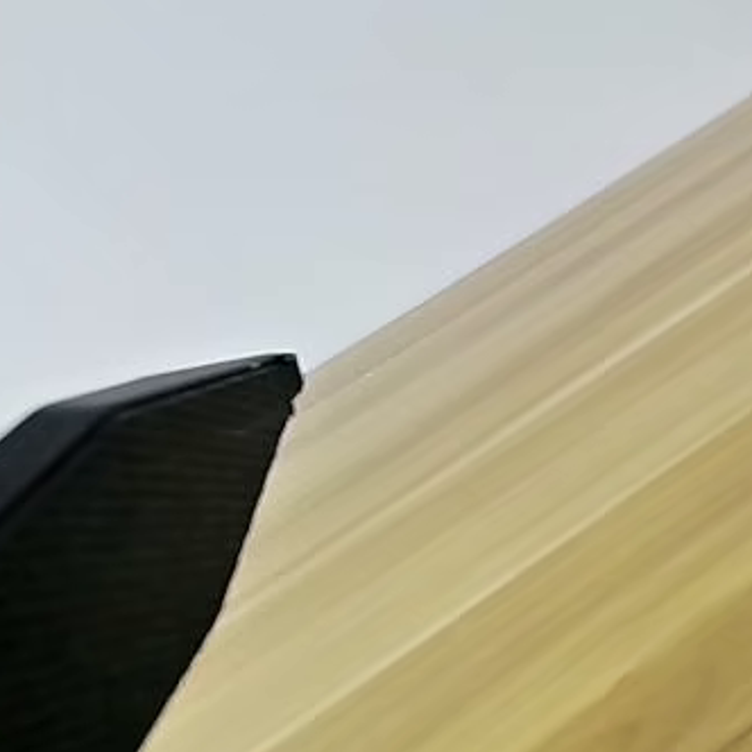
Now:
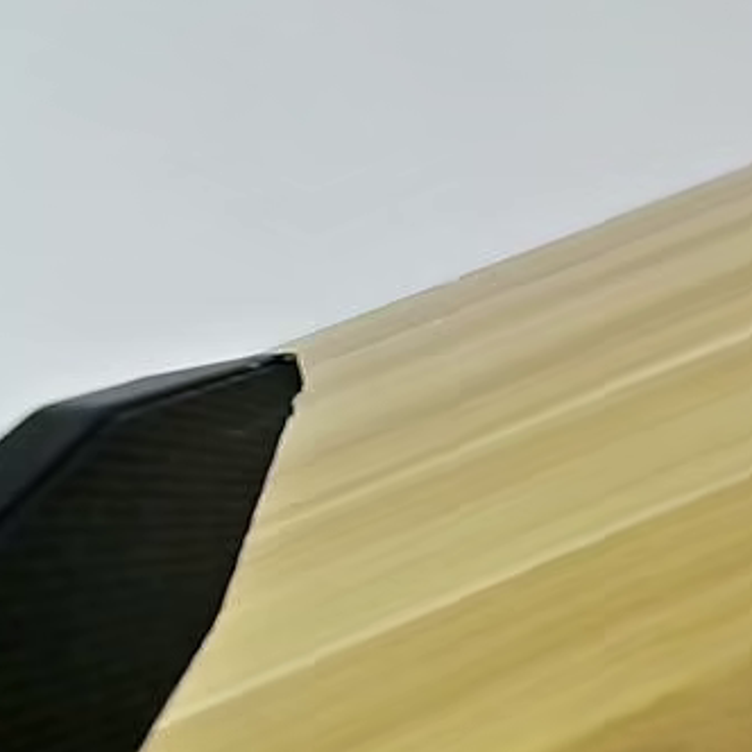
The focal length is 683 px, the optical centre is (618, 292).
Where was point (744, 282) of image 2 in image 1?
[657, 276]
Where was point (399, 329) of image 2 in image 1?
[343, 385]
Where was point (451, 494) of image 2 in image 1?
[415, 539]
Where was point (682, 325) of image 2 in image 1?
[607, 329]
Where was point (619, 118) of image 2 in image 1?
[517, 137]
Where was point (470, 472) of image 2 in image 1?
[429, 513]
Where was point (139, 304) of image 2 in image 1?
hidden
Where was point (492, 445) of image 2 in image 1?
[447, 482]
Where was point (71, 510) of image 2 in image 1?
on the gripper
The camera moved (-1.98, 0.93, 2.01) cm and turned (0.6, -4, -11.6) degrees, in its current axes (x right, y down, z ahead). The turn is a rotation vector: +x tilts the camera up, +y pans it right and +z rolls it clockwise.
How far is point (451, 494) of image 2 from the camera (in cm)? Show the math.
Match in image 1: (415, 539)
Lens distortion: small
Without the rotation = (415, 539) rotated by (-0.6, 4, 11.6) degrees = (420, 502)
Disparity in x = 420 - 451 = -31 px
Pixels from centre = 420 - 618 = -198 px
Depth = (focal length · move right - pixels from centre · move ahead) / disparity = (683 · (-1.98) - (-198) · 2.01) / (-31) = (-1352.34 - (-397.98)) / (-31) = -954.36 / (-31) = 30.8 cm
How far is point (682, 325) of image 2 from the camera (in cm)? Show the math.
Match in image 1: (607, 329)
Lens distortion: small
Without the rotation = (607, 329) rotated by (-0.6, 4, 11.6) degrees = (646, 338)
Disparity in x = 646 - 682 = -36 px
Pixels from centre = 646 - 618 = 28 px
Depth = (focal length · move right - pixels from centre · move ahead) / disparity = (683 · (-1.98) - 28 · 2.01) / (-36) = (-1352.34 - 56.28) / (-36) = -1408.62 / (-36) = 39.1 cm
